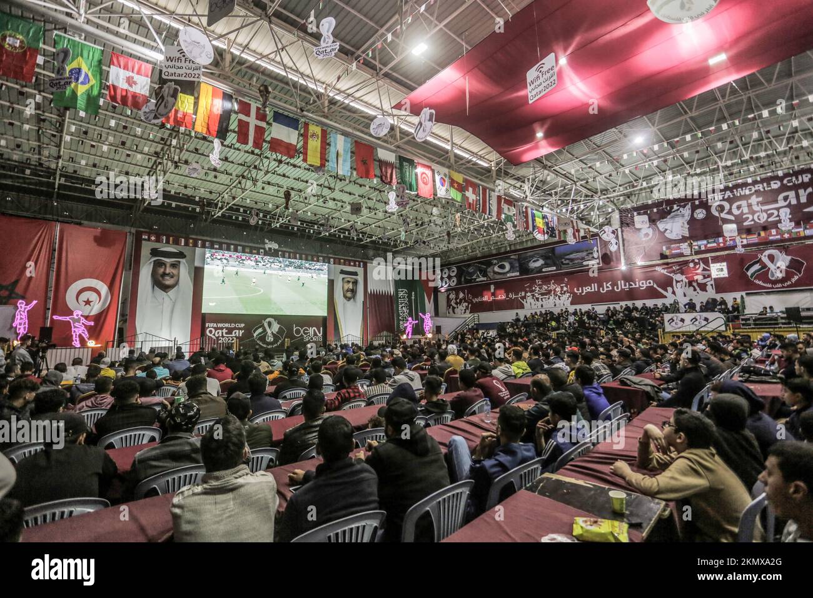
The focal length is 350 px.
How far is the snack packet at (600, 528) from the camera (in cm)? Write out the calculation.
Endpoints: (572, 528), (628, 531)
Actual span: about 20.9 cm
Span in the image = sqrt((628 - 572)^2 + (531 - 528)^2) = 56 px
Depth = focal length * actual span / span in the image = 350 * 20.9 / 56 = 130.6 cm
